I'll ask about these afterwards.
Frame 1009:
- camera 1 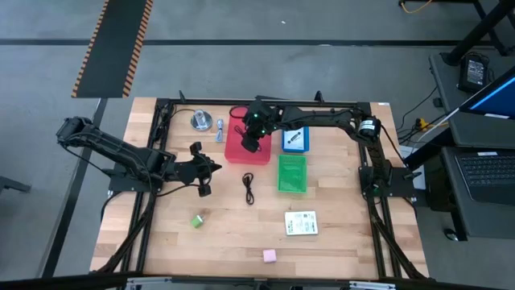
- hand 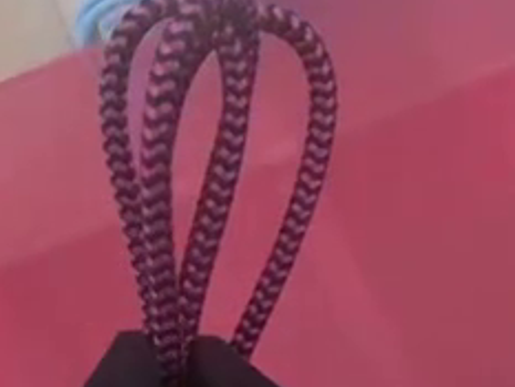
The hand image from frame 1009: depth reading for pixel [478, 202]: 197 mm
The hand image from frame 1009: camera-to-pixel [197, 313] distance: 100 mm
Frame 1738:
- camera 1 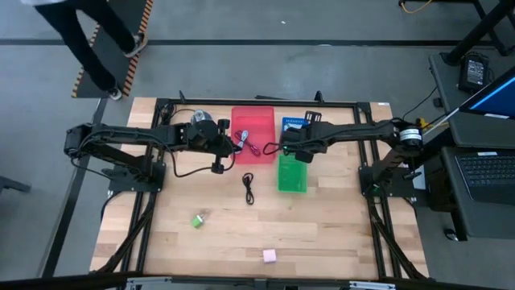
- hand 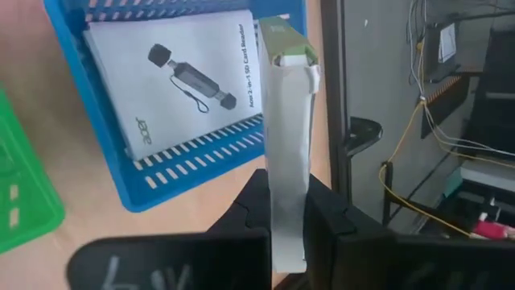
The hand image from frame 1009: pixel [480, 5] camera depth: 203 mm
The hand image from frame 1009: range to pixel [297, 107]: 207 mm
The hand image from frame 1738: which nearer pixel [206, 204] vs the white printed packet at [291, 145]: the white printed packet at [291, 145]
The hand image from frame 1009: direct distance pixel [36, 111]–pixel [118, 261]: 52 mm
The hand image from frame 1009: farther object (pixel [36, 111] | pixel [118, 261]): pixel [118, 261]
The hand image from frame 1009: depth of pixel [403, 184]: 200 mm
